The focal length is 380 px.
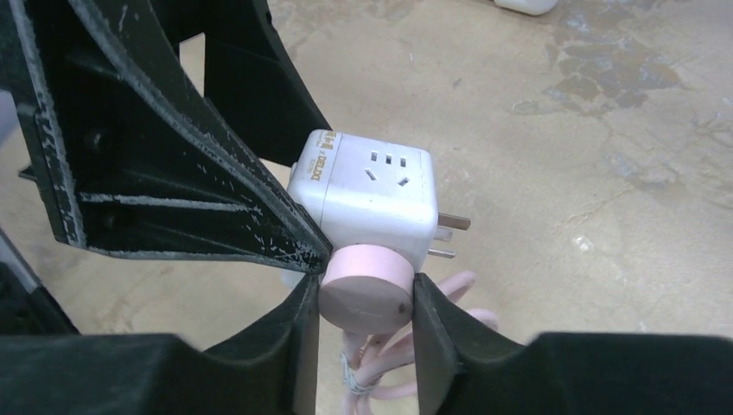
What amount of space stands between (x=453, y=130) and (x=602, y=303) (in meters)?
0.16

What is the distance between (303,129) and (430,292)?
0.10 meters

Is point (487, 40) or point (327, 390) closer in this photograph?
point (327, 390)

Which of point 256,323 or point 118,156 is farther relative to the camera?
point 118,156

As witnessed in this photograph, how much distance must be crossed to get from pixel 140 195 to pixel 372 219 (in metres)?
0.07

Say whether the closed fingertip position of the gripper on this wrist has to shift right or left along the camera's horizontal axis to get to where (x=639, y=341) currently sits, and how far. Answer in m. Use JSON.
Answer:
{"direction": "right", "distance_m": 0.026}

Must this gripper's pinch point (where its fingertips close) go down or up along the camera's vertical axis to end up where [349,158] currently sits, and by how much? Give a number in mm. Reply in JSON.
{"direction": "up", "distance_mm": 48}

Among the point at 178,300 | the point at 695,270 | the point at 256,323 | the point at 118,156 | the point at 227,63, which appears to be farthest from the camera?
the point at 178,300

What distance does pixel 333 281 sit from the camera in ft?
0.42

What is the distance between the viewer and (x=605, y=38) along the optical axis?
29.5cm

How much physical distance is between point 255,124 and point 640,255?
24.5 centimetres

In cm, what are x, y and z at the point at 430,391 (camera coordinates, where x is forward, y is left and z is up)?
(9.7, -1.5, -4.6)

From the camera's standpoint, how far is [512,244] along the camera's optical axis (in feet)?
0.86

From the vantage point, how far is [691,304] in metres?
0.22

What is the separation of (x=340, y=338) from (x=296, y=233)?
0.17m

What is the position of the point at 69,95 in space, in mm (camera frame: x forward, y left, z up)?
(91, 75, 29)

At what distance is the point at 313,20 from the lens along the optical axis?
1.285 ft

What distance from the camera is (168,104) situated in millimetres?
96

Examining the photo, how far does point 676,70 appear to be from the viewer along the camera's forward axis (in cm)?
27.1

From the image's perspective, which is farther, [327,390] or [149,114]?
[327,390]

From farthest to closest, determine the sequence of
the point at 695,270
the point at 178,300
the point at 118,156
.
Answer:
the point at 178,300
the point at 695,270
the point at 118,156

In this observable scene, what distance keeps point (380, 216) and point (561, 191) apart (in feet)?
0.61

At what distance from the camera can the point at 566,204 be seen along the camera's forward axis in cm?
26.1

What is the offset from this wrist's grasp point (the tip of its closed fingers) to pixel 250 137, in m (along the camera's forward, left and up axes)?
(0.034, 0.058, 0.063)

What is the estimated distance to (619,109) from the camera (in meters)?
0.27

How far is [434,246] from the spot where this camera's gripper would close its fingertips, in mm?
136

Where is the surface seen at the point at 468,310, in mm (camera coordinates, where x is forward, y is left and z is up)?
(245, -62, -64)
